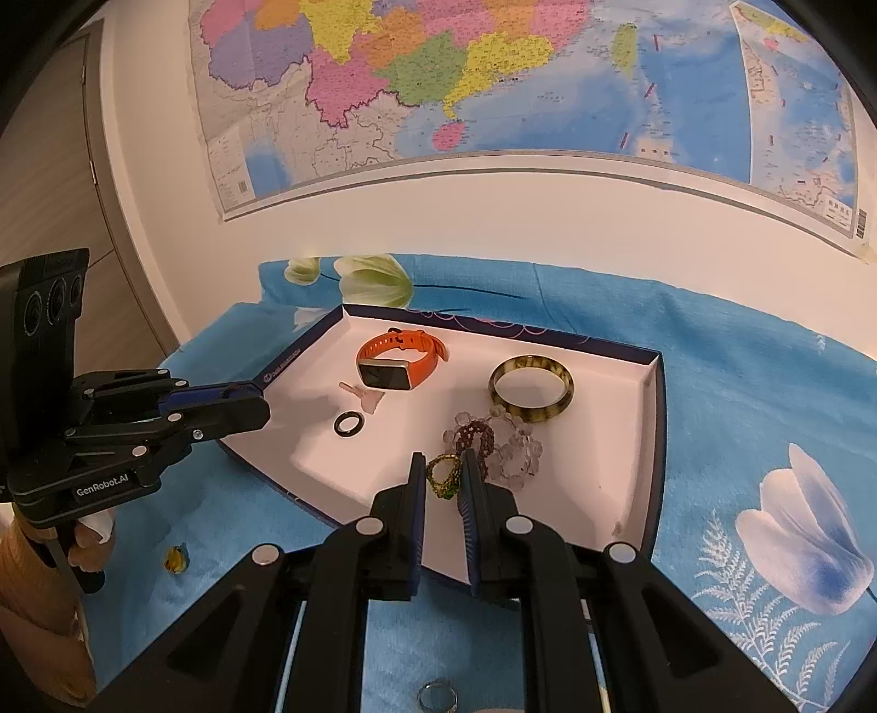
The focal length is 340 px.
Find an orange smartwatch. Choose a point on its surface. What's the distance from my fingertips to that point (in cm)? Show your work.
Where the fingertips would meet: at (443, 472), depth ≈ 12.9 cm
Orange smartwatch: at (391, 374), depth ≈ 25.0 cm
Forward = object depth − fingertip depth = 25.0 − 12.9 = 12.1 cm
Right of the fingertips ≈ -3.8 cm
Down from the fingertips ≈ -4.0 cm
Distance = √(forward² + right² + down²) = √(12.1² + (-3.8)² + (-4.0)²) = 13.3 cm
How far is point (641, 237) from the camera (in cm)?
23.6
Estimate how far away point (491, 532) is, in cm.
7.8
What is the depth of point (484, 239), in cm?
31.7
